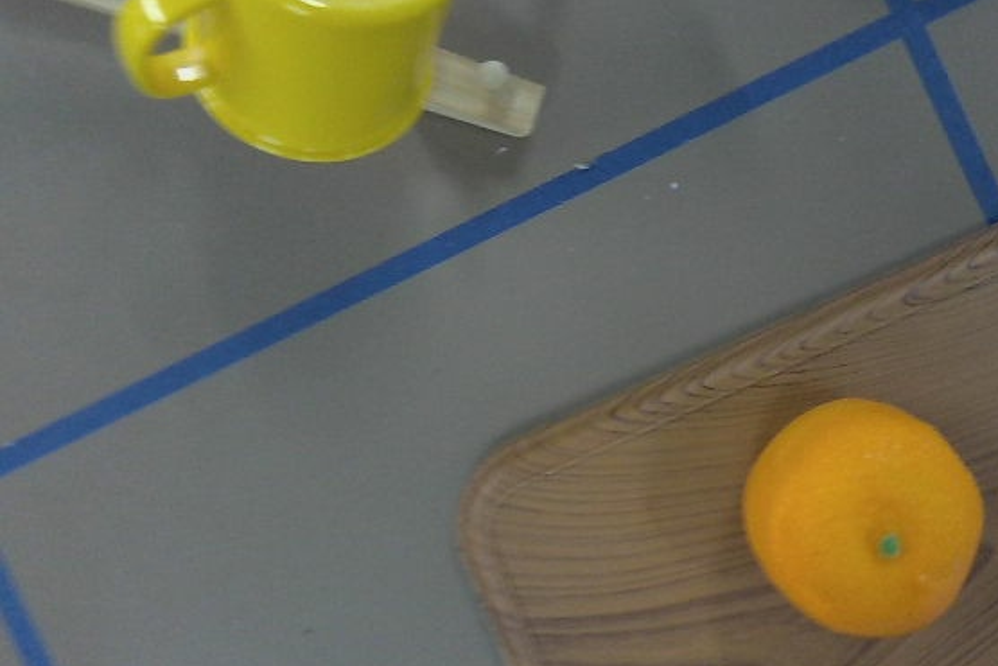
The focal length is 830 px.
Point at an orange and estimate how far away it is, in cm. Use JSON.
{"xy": [864, 514], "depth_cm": 25.3}
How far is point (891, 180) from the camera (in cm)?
31.9
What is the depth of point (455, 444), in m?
0.317
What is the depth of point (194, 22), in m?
0.220
